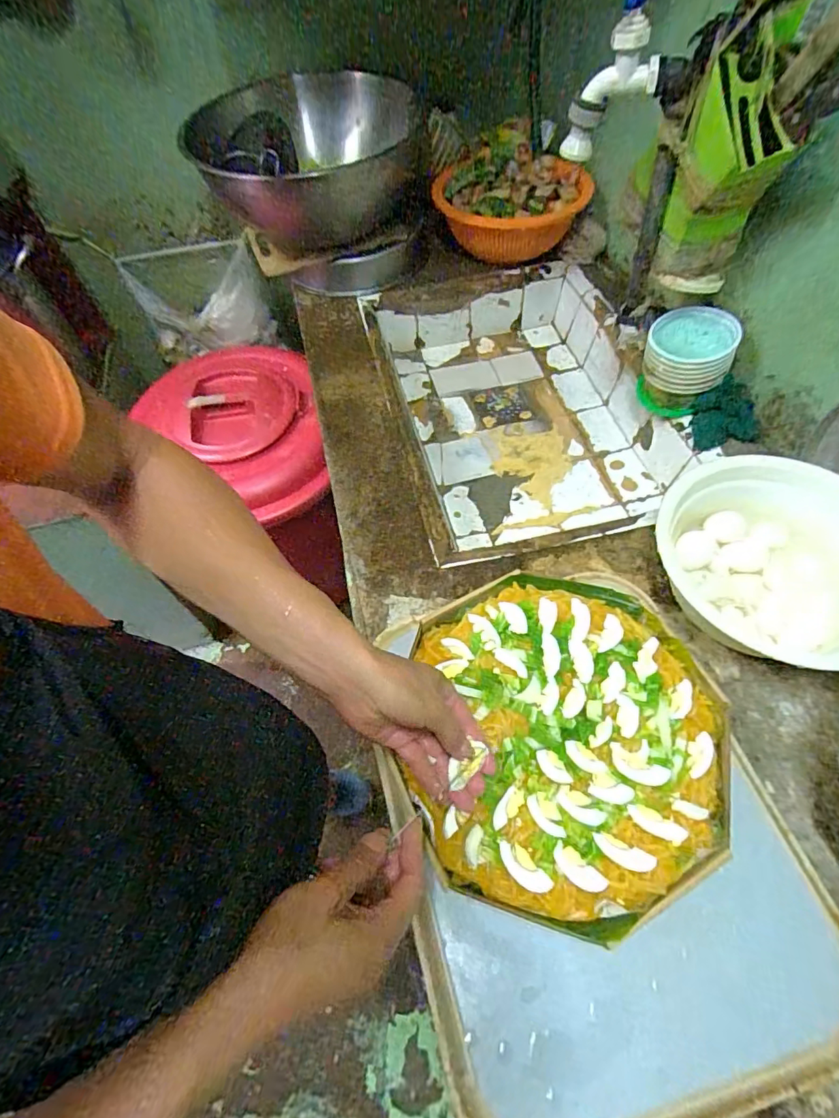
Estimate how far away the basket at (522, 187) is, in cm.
98.9
